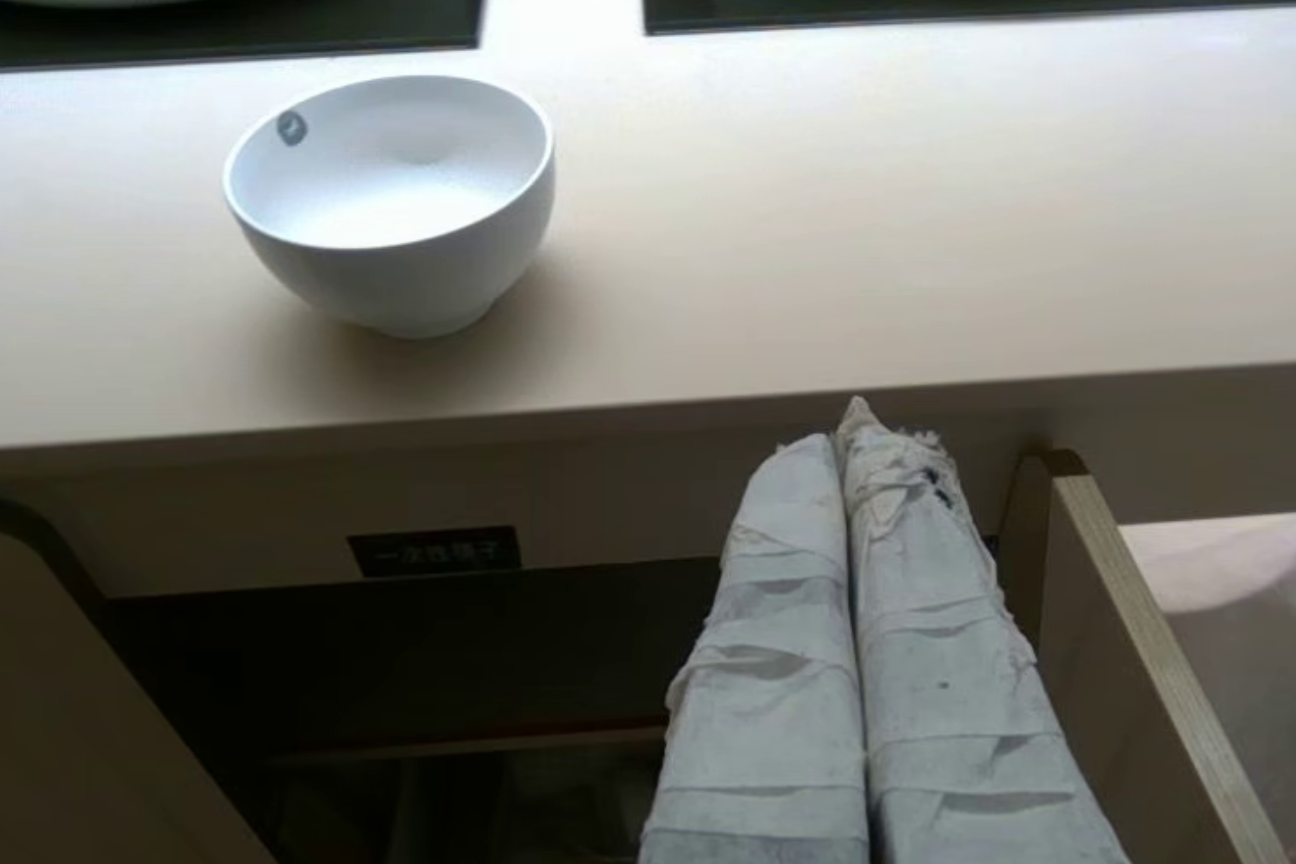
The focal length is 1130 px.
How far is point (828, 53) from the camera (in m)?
0.561
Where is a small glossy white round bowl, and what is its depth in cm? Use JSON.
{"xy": [390, 186], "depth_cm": 44.5}
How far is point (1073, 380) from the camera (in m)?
0.413
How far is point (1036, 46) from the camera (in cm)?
56.8
